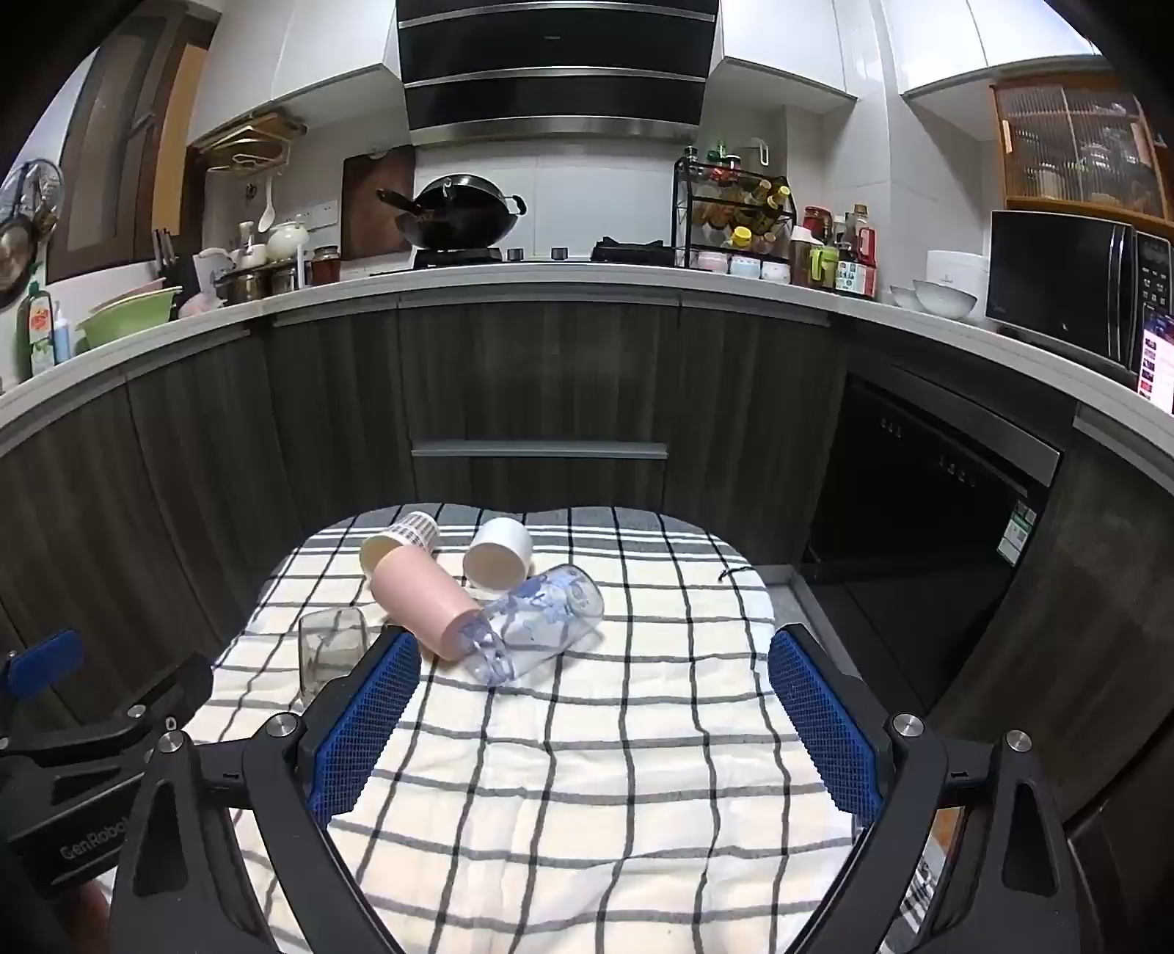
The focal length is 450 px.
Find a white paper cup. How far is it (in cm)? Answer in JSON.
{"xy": [495, 558], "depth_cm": 44.6}
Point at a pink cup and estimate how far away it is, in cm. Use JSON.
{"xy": [417, 594], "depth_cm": 37.6}
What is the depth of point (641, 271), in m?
0.80
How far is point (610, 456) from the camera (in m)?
1.01
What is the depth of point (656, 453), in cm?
101.3
